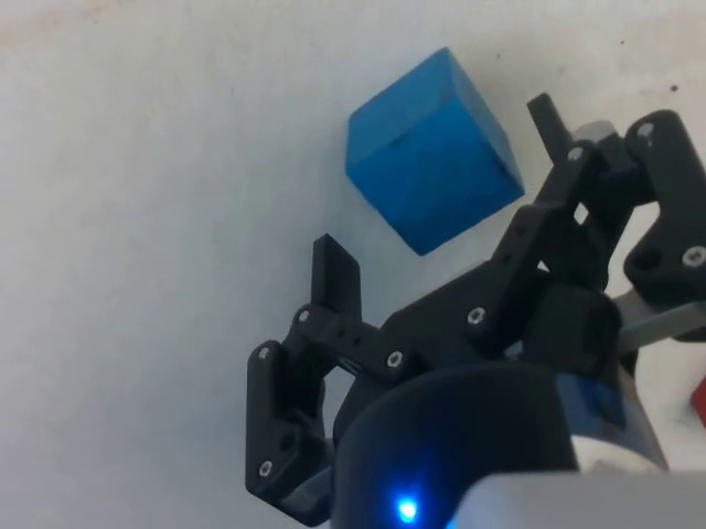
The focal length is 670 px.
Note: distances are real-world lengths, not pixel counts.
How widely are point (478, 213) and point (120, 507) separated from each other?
1.128ft

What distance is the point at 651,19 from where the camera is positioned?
260 mm

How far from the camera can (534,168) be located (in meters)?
0.30

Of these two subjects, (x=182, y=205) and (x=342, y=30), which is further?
(x=182, y=205)

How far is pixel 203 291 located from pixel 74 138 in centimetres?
9.6

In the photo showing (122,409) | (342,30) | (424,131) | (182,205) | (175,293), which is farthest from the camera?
(122,409)

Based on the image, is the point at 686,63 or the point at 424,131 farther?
the point at 686,63

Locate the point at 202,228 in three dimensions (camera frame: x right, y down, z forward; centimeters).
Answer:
(-7.3, -2.3, 32.2)

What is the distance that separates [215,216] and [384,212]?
0.10 m

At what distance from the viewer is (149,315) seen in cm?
35.6

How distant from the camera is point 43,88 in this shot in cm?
28.2

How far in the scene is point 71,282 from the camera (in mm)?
344

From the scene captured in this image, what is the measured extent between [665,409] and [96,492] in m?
0.36

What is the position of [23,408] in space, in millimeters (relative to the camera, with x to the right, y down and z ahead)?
(-197, 78, 402)

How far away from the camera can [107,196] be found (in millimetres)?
312

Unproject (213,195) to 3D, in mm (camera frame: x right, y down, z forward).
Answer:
(-66, -37, 311)

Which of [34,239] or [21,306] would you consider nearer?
[34,239]

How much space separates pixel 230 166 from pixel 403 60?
3.54 inches

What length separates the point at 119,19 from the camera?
26.4 cm

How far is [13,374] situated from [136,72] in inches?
8.05

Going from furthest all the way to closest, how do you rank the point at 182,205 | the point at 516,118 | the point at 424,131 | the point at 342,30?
the point at 182,205
the point at 516,118
the point at 342,30
the point at 424,131

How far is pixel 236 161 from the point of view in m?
0.30

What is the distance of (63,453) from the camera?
42.7cm
